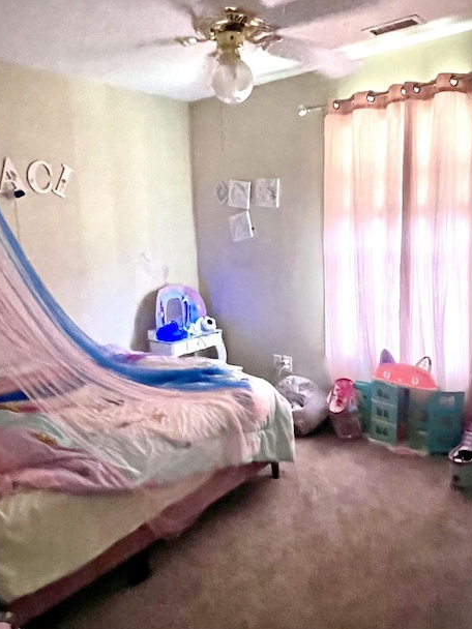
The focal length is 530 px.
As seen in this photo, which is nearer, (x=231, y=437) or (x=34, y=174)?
(x=231, y=437)

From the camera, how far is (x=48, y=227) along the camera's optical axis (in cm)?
360

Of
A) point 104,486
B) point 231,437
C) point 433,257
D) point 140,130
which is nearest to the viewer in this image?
point 104,486

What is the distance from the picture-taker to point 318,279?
3990 millimetres

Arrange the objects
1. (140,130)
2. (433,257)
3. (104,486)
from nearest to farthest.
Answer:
(104,486)
(433,257)
(140,130)

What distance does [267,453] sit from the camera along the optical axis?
9.55ft

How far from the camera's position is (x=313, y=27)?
2965mm

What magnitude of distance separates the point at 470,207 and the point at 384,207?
0.55 metres

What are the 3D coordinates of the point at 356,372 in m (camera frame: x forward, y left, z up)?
(3.83, -0.87, -0.42)

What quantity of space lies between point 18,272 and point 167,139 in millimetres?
2532

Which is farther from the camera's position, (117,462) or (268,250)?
(268,250)

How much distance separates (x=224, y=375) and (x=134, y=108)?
230 cm

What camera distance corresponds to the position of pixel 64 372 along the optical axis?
7.82 ft

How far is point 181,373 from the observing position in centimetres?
302

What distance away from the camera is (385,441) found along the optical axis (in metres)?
3.58

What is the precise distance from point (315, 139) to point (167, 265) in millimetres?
1552

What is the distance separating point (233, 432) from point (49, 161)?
7.32 feet

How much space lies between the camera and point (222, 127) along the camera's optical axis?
433cm

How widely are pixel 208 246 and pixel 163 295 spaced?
0.64 meters

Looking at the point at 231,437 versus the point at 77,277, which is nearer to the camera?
the point at 231,437

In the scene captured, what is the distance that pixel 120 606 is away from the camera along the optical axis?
215cm

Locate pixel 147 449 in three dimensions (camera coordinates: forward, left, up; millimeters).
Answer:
(2308, 385, -587)

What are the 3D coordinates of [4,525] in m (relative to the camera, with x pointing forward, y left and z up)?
(1.82, 0.80, -0.72)
